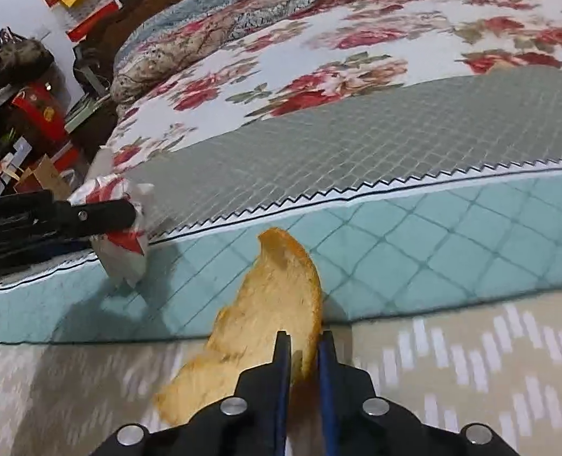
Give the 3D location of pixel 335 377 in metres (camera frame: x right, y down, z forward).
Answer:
(0.015, 0.042, 0.087)

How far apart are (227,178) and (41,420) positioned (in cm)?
23.6

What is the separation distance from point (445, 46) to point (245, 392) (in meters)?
0.601

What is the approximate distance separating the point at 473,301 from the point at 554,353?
4.3 cm

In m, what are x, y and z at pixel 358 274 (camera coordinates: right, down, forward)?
(0.037, 0.022, 0.154)

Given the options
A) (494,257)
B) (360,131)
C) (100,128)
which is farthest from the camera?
(100,128)

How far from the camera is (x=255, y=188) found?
0.796 feet

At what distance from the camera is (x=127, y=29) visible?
62.64 inches

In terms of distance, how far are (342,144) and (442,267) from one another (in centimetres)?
13.6

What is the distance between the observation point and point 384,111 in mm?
265

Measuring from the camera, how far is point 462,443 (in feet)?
0.187

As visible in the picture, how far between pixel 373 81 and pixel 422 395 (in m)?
0.449

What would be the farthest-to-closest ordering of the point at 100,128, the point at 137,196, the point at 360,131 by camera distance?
the point at 100,128 > the point at 360,131 > the point at 137,196

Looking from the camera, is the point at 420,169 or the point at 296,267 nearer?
the point at 296,267

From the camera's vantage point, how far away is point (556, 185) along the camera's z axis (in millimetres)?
145

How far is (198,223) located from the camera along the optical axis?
0.235 meters

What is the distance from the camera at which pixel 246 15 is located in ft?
3.451

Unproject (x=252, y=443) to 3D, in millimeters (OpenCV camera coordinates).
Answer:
(-7, 48, 64)

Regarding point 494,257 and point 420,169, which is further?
point 420,169

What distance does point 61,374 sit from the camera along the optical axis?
178 millimetres

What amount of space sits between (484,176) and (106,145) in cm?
88.4

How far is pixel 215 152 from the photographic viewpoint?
1.064ft
